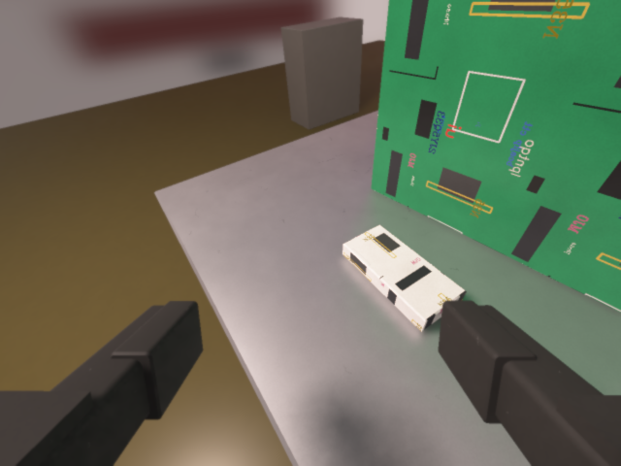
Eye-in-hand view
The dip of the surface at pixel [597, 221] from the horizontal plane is 90°.
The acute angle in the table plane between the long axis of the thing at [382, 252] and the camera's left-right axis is 58°.
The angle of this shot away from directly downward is 47°.
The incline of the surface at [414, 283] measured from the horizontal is 0°.
